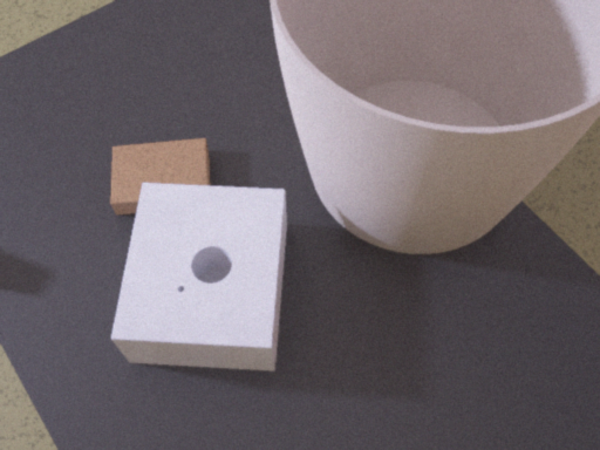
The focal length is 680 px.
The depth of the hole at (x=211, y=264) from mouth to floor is 36 millimeters.
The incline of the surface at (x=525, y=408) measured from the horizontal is 0 deg.
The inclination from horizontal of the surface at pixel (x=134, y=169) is 0 deg.
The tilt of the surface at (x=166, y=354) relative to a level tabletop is 90 deg.
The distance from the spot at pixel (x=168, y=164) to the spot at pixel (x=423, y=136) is 274 millimeters.
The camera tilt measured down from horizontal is 62 deg.
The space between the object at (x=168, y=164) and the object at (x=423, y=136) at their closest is 85 millimeters.
